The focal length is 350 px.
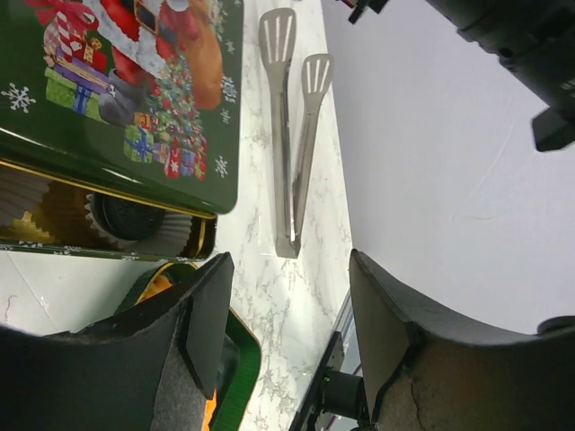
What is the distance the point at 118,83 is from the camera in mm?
148

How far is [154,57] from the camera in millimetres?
167

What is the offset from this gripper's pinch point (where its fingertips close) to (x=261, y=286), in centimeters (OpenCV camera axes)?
(-3.3, 6.0, 24.8)

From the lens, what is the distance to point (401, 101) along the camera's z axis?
0.596 meters

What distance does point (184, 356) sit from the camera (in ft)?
0.276

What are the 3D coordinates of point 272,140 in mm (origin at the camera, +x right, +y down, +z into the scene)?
(-23, -89, 409)

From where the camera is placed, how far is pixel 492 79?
1.748ft

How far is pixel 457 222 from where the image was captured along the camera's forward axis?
665 mm

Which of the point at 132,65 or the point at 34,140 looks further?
the point at 132,65

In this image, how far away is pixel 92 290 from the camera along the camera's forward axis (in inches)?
8.35

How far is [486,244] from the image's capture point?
2.172 ft

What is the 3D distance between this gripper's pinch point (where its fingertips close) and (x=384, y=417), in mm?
72

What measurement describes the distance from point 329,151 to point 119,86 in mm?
456

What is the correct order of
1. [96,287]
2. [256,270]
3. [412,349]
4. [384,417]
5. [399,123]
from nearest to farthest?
[412,349] < [384,417] < [96,287] < [256,270] < [399,123]

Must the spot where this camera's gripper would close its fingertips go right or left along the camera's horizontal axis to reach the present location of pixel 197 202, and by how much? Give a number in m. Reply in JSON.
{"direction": "left", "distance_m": 0.052}

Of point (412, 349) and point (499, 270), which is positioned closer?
point (412, 349)

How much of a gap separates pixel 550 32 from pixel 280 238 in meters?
0.325

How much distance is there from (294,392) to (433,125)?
1.569 ft

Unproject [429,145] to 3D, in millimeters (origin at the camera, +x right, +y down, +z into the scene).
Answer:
(240, -125, 616)

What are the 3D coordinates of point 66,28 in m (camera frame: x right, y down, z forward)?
(-0.084, -0.070, 0.129)

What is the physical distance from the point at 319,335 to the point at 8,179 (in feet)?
1.617

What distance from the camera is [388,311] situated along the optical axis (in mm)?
87

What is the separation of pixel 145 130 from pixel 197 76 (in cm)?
5.2

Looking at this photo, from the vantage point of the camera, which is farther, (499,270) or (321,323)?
(499,270)

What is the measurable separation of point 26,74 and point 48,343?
0.117m

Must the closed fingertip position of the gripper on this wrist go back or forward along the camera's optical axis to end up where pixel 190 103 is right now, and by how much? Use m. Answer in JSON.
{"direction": "forward", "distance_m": 0.041}

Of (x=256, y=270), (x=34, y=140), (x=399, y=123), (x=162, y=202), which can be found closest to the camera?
(x=34, y=140)
